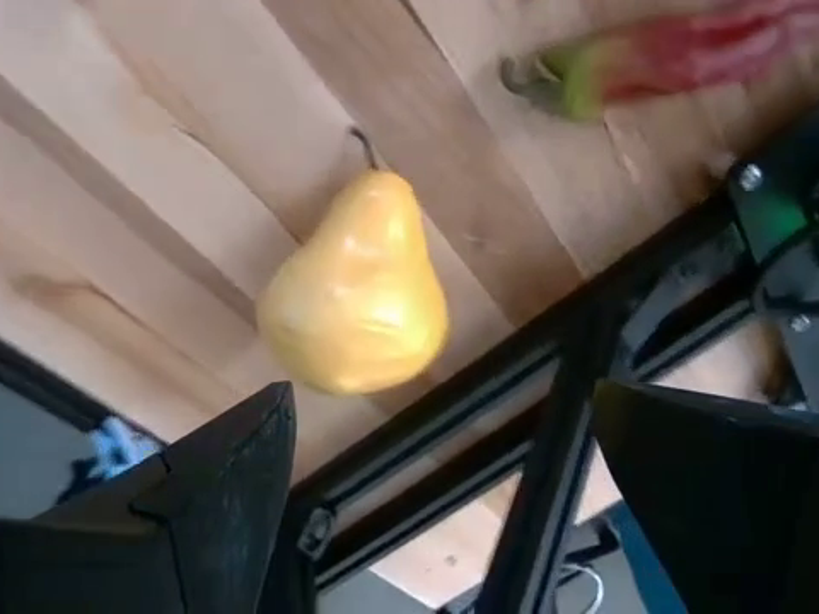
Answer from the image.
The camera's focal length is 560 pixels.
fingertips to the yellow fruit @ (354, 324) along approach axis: 4 in.
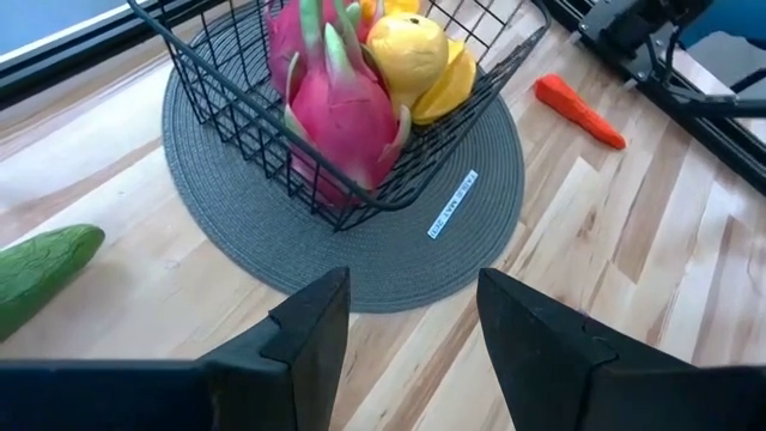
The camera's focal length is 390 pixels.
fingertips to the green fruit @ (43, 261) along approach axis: 5 in.
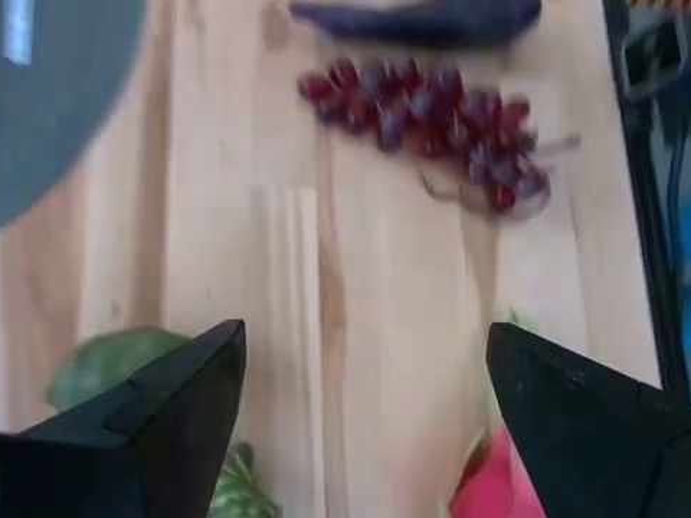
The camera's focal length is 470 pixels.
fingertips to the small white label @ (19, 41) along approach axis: 8 in.
